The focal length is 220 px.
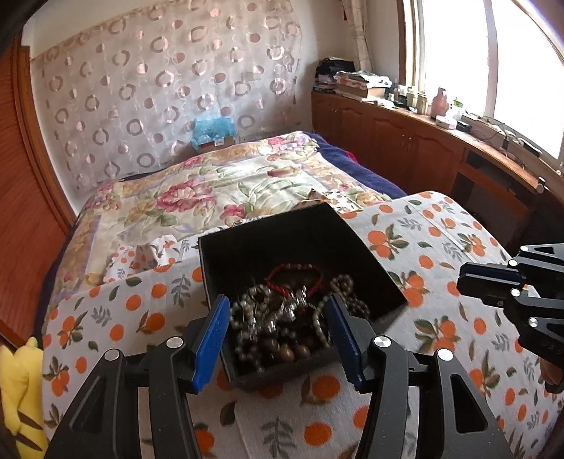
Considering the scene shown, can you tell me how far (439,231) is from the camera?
0.862 feet

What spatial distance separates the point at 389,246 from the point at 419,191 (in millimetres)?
1277

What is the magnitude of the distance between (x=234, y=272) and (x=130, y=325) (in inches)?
5.08

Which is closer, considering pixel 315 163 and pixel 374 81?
pixel 315 163

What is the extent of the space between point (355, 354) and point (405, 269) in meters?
0.186

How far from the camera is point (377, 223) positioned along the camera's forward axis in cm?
27.6

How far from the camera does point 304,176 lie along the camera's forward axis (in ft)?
3.172

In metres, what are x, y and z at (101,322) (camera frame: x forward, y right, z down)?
(0.175, -0.205, 0.101)

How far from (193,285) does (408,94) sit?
1.859 meters

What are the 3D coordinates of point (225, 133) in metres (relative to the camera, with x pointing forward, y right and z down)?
(1.715, -0.463, -0.802)

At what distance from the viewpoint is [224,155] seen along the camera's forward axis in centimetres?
117.7

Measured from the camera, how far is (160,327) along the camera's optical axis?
0.178 meters

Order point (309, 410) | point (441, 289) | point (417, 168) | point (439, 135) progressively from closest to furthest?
point (309, 410) → point (441, 289) → point (439, 135) → point (417, 168)

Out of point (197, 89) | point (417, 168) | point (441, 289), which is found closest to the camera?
point (441, 289)

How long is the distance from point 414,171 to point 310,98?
1.262 metres

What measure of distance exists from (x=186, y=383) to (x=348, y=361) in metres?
0.061

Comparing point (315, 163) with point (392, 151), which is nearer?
point (315, 163)

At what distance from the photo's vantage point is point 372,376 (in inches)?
2.39

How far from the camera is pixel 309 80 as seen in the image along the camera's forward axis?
70.12 inches

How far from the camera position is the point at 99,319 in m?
0.177

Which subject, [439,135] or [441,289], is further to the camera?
[439,135]

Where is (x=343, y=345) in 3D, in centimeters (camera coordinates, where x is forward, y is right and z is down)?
(8.3, 2.6, 4.8)

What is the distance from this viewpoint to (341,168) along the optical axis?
103.8 cm
